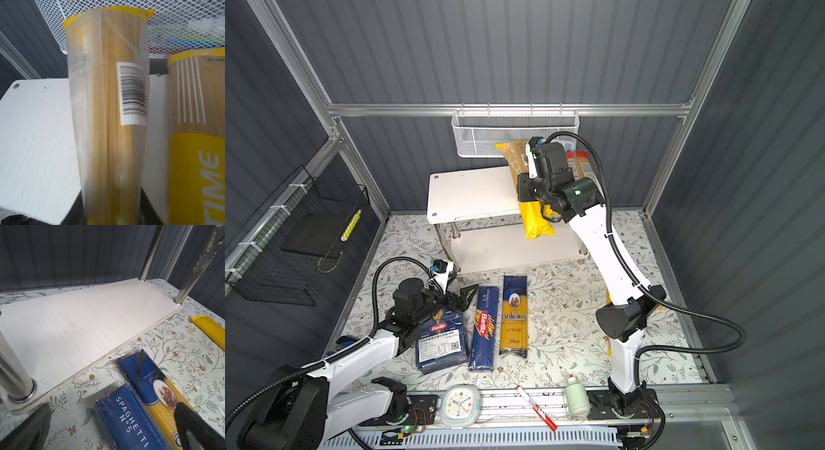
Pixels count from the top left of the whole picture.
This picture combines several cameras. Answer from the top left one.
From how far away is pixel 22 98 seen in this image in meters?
0.25

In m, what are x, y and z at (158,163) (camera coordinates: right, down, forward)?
(0.050, 0.052, 0.139)

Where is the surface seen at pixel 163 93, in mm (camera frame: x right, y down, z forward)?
(73, -25, 180)

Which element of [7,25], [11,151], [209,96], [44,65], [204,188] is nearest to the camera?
[204,188]

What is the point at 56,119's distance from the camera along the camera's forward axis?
202 mm

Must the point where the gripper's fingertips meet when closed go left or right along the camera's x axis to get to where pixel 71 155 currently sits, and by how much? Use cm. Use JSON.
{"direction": "left", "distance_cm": 5.3}

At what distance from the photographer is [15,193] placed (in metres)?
0.16

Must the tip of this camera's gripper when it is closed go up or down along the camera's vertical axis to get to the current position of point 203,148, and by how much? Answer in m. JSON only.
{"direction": "up", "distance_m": 0.019}

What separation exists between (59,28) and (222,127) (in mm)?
291

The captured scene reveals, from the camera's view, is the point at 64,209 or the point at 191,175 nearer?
the point at 191,175

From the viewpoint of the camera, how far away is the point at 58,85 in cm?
24.1

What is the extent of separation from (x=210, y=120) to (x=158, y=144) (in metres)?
0.06

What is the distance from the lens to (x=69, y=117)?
0.650 feet

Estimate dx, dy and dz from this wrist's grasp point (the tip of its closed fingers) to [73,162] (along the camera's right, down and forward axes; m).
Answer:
(-0.048, 0.010, 0.066)

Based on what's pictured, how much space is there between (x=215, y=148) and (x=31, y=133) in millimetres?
235

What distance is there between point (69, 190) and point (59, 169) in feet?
0.09

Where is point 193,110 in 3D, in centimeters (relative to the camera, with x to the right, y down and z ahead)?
(8.5, -0.2, 13.1)

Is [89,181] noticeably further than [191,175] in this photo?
No

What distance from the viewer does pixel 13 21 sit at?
44.0 centimetres

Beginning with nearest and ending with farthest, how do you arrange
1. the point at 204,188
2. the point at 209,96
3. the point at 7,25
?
the point at 204,188, the point at 209,96, the point at 7,25

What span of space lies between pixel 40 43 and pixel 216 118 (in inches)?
23.07

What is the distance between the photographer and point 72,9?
7.87 inches

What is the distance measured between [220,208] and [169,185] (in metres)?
0.04

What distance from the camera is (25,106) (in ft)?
0.77

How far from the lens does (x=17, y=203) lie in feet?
0.50

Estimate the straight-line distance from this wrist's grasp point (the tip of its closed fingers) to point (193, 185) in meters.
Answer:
0.07

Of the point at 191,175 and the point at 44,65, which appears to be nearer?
the point at 191,175
